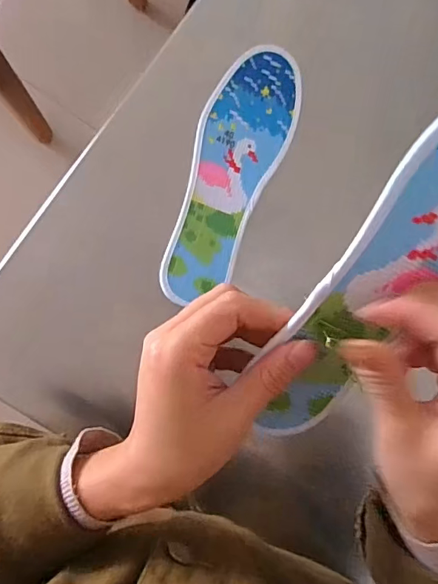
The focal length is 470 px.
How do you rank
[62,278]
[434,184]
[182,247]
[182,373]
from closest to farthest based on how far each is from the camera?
[434,184], [182,373], [182,247], [62,278]

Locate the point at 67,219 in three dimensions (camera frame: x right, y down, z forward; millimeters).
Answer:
(-137, -65, 447)

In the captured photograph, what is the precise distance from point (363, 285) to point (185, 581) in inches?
7.00

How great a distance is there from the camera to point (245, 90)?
0.432 m

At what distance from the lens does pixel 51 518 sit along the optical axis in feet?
0.803

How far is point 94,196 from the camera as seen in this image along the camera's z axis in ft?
1.519

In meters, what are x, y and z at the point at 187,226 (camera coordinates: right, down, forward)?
(-0.027, -0.057, 0.421)

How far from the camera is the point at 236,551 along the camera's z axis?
0.916 ft

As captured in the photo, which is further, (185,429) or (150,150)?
(150,150)

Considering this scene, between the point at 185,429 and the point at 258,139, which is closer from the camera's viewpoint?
the point at 185,429

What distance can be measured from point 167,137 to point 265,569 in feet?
1.303

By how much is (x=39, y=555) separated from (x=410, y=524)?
0.644 ft

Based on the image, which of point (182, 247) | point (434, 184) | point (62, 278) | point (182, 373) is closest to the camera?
point (434, 184)

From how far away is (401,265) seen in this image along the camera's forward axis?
21.5 centimetres

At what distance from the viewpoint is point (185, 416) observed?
0.731 feet

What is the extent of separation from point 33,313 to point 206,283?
16.3 cm

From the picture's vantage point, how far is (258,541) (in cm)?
30.4

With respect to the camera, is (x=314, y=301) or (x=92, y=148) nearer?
(x=314, y=301)

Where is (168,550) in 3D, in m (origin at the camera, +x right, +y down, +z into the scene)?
(-0.028, 0.148, 0.263)

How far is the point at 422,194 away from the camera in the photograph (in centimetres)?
19.1

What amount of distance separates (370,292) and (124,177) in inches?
12.73

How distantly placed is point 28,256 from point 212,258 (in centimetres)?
16.0

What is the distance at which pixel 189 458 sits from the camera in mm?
226
